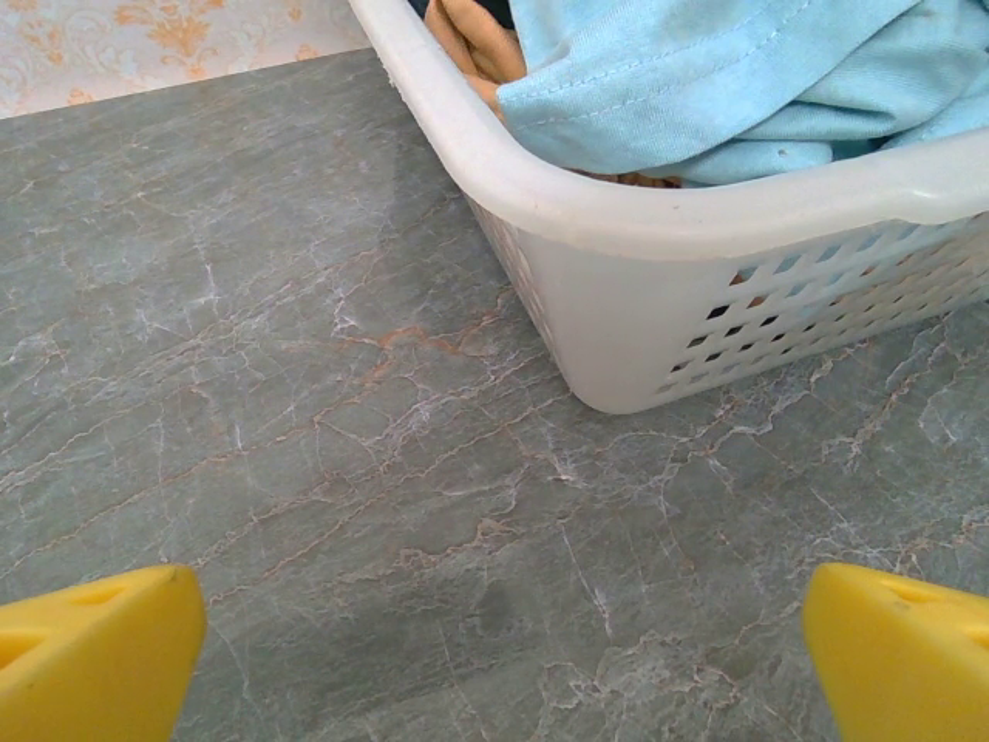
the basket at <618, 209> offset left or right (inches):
right 0.7
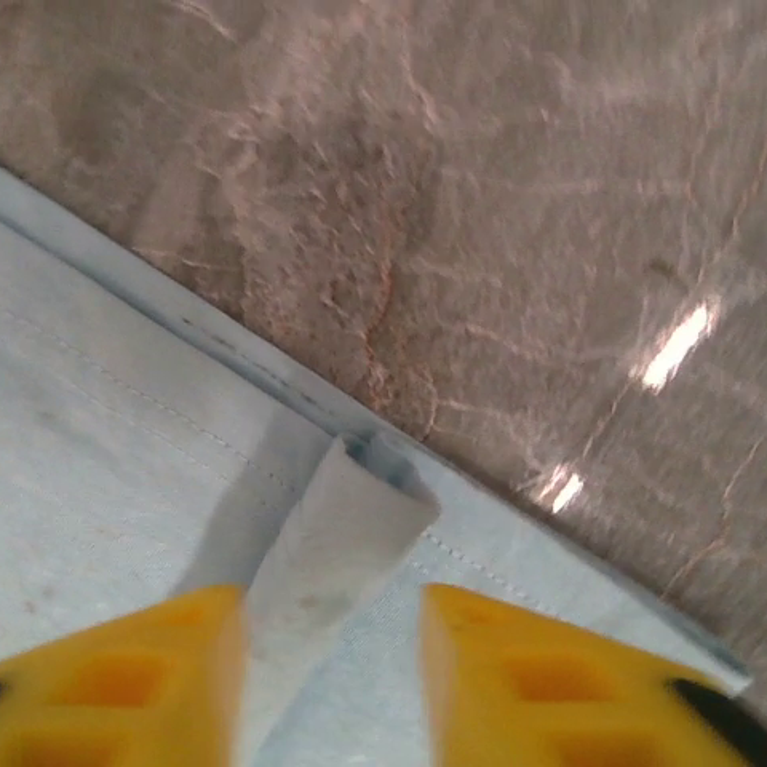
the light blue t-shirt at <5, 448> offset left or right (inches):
left 2.6
